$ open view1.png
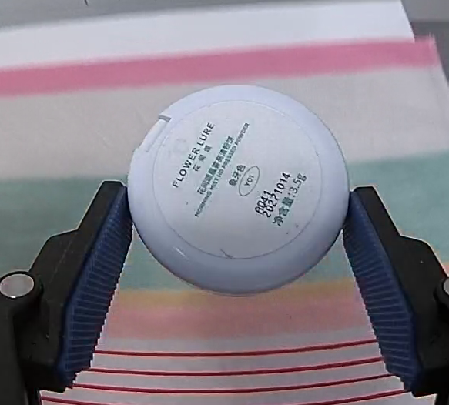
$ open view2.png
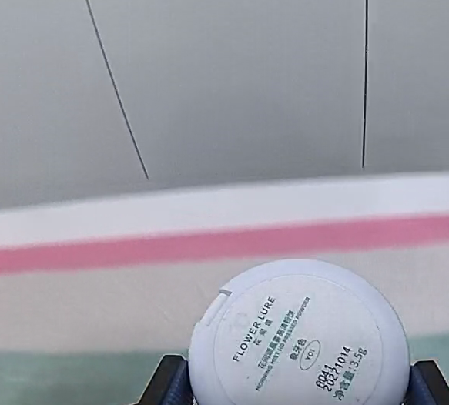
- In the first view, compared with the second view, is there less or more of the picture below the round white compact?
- more
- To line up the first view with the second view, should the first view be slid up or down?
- down
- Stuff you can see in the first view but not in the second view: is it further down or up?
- down
